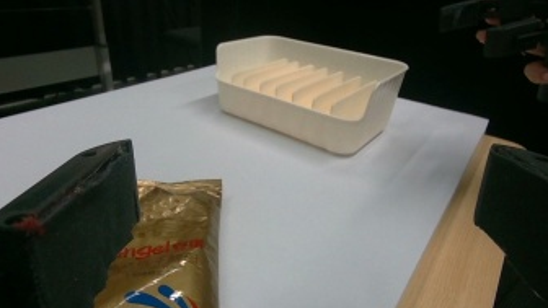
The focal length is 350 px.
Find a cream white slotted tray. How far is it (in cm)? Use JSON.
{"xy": [315, 90], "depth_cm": 45.5}
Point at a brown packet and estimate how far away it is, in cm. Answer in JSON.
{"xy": [157, 300], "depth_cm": 19.6}
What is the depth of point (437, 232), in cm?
32.6
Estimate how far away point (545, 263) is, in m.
0.071
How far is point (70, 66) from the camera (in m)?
1.710
